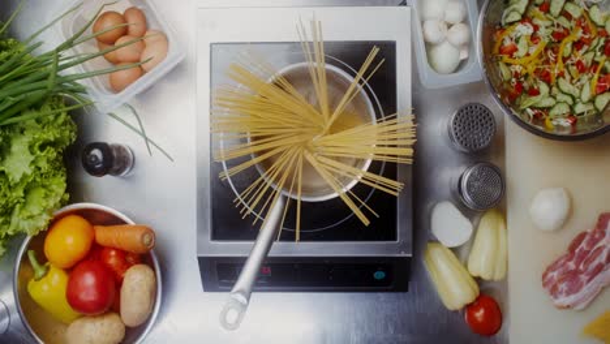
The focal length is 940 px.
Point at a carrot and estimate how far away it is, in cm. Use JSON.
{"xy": [125, 237], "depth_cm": 141.5}
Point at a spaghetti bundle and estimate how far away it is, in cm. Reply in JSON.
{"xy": [305, 133], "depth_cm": 129.1}
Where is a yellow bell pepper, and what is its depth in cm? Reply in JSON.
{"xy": [50, 289], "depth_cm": 142.8}
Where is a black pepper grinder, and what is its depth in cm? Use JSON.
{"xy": [107, 159], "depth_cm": 143.9}
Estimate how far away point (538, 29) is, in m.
1.481
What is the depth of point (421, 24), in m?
1.492
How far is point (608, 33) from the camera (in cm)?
147.3
